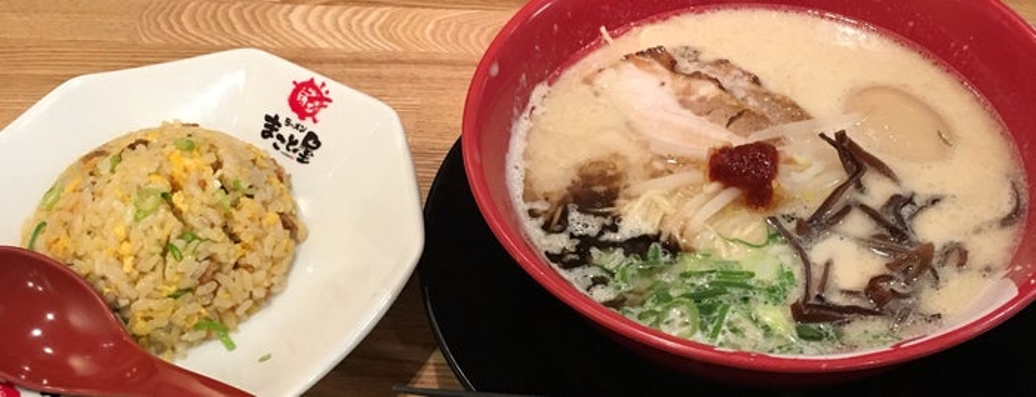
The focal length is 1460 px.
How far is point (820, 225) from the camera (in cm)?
46.6
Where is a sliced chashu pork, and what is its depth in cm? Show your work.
Pixel: (689, 99)
Opposite edges: (589, 82), (808, 117)
Apparent span = sqrt((808 - 589)^2 + (117 - 82)^2) = 222 px
Real span: about 7.8 cm
Distance from the camera = focal length * real span / apparent span = 1460 * 7.8 / 222 = 51.3 cm
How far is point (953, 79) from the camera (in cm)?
51.1
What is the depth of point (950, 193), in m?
0.477
